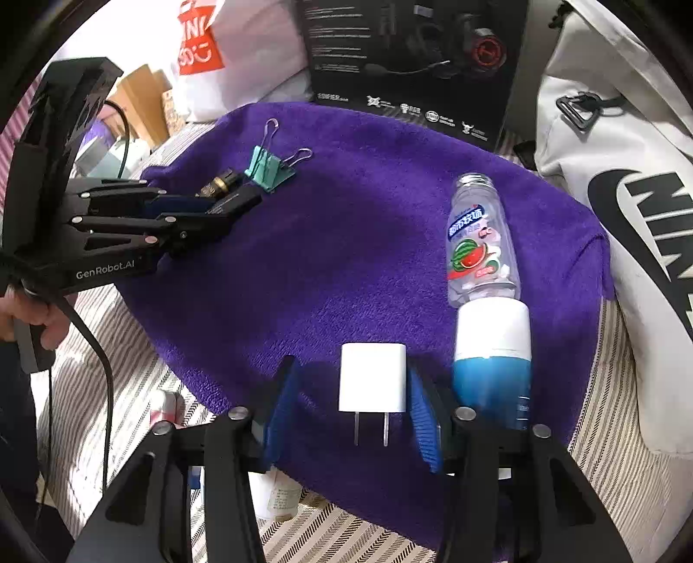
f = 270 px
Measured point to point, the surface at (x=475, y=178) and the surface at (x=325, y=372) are 140 mm apart.
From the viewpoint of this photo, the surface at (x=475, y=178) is 138 mm away.
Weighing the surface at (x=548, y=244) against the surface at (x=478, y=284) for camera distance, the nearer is the surface at (x=478, y=284).
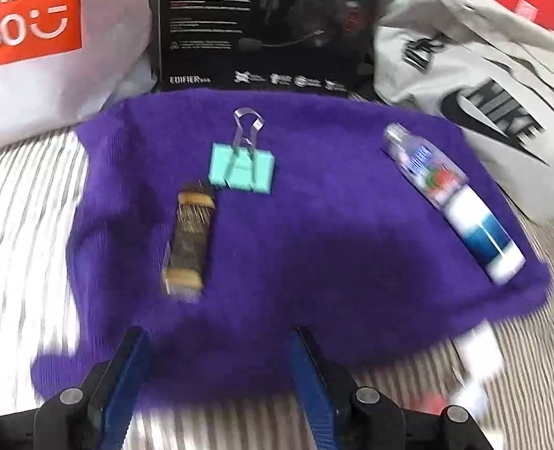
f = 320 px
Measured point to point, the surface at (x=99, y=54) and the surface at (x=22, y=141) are 119 mm apart.
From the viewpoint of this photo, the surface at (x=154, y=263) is 171 mm away.
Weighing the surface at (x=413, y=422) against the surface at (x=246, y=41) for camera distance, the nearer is the surface at (x=413, y=422).
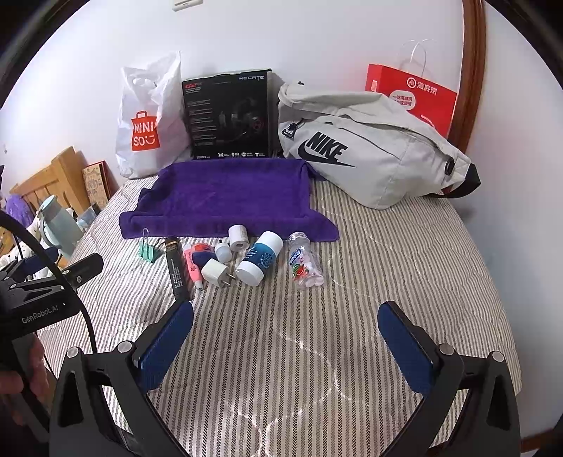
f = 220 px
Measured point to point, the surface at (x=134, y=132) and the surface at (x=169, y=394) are 556 mm apart.
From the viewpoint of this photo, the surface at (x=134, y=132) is 395 mm away.
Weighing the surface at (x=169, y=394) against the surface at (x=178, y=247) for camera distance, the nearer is the surface at (x=169, y=394).
